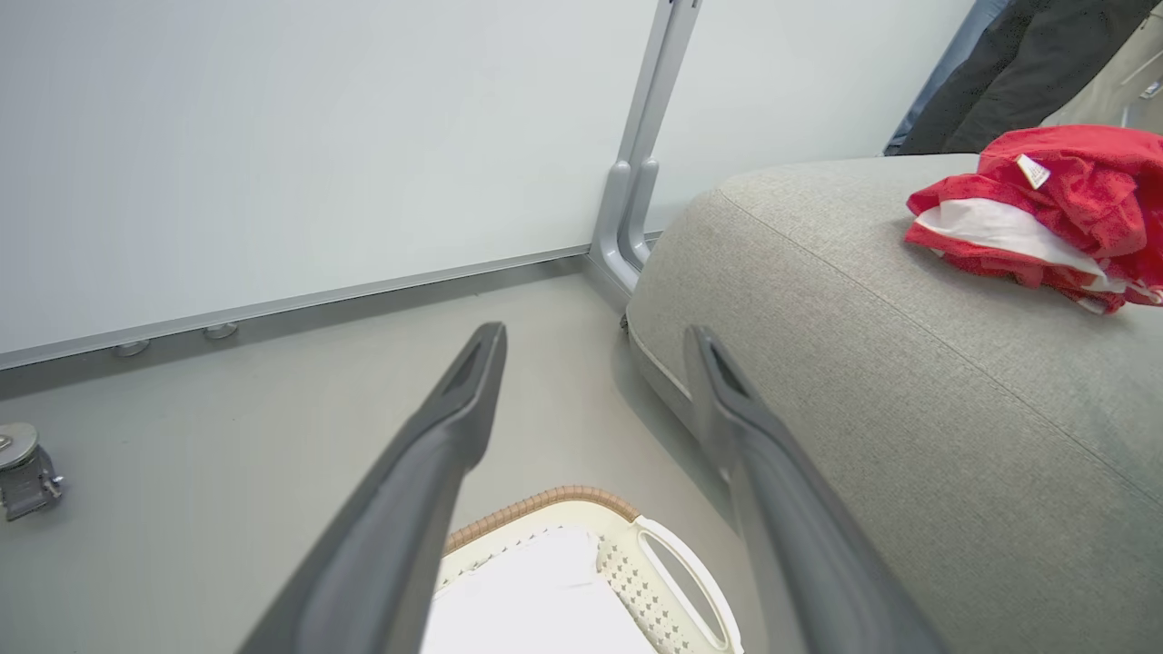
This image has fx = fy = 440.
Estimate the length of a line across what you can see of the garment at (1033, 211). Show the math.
Physical size: about 13.2 cm
Edges: (1033, 128), (1033, 286)
Size in the image = 286 - 128 = 158 px
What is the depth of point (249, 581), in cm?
38.4
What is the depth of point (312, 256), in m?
0.529
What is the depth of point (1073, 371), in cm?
31.4
